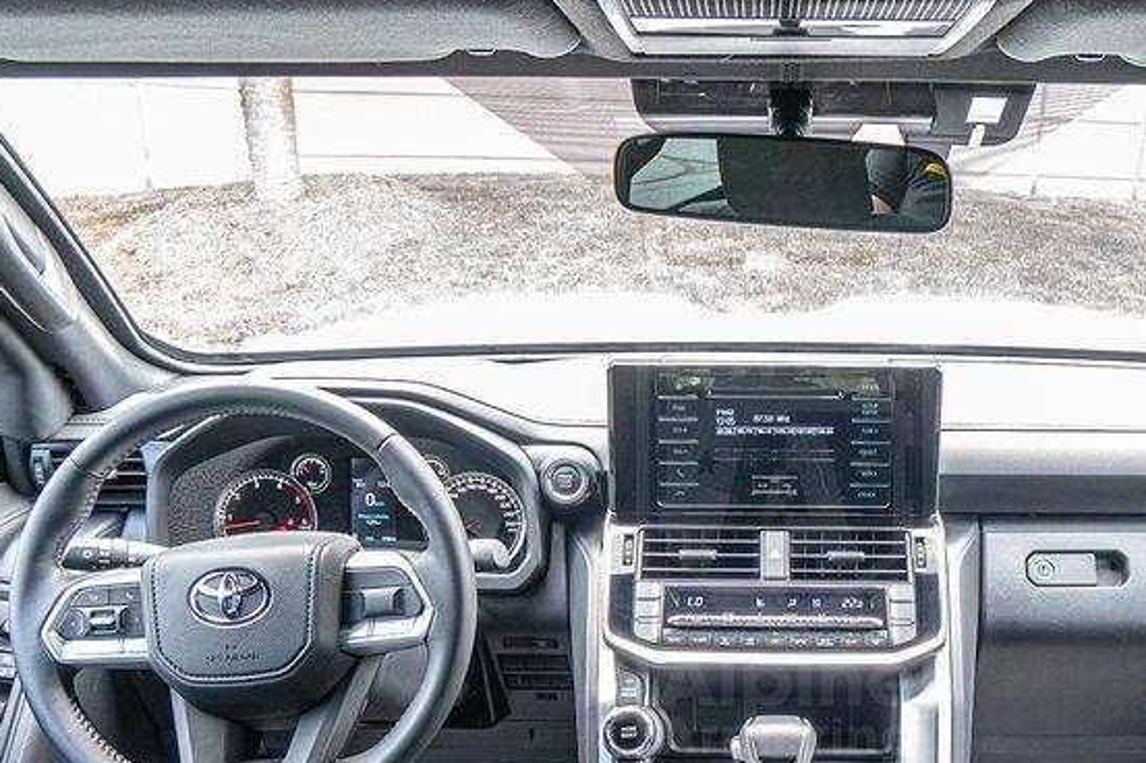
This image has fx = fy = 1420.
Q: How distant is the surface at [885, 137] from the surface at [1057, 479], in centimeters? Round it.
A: 43 cm
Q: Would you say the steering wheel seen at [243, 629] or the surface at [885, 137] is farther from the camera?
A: the surface at [885, 137]
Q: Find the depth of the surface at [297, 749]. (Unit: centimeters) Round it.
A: 118 cm
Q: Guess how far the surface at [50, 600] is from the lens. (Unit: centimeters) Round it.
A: 118 cm
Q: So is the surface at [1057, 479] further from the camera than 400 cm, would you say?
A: no
